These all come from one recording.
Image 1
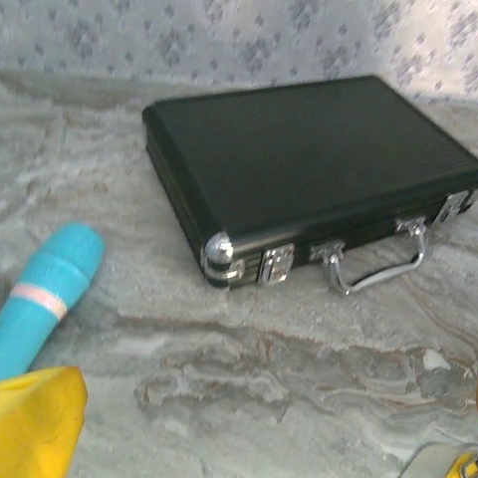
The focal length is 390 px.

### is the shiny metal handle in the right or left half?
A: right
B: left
A

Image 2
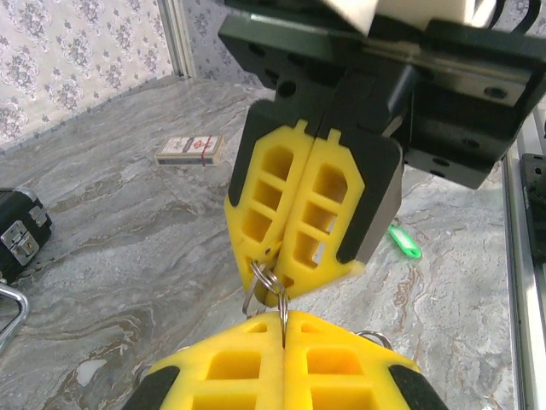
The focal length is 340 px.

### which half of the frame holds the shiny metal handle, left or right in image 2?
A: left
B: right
A

